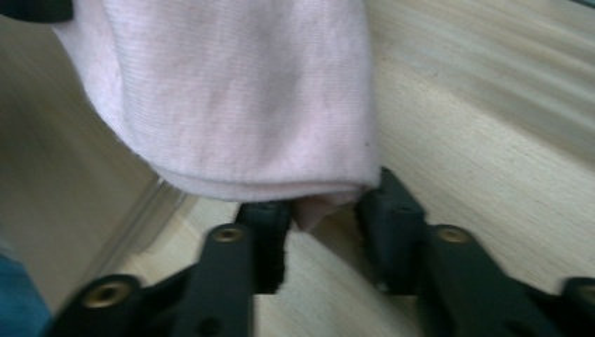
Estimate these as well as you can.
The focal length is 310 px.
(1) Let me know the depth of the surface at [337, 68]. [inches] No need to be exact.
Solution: Roughly 3 in from the viewpoint.
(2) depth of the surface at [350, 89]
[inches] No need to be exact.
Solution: About 3 in from the camera.
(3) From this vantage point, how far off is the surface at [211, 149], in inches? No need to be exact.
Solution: Its depth is about 3 in.
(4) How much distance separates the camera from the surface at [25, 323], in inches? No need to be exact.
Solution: It's roughly 6 in from the lens.
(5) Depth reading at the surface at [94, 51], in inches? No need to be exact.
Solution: Looks like 3 in.
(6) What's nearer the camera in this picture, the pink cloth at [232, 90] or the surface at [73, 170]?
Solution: The pink cloth at [232, 90] is nearer.
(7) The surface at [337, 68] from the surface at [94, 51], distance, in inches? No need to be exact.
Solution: Close to 2 in.
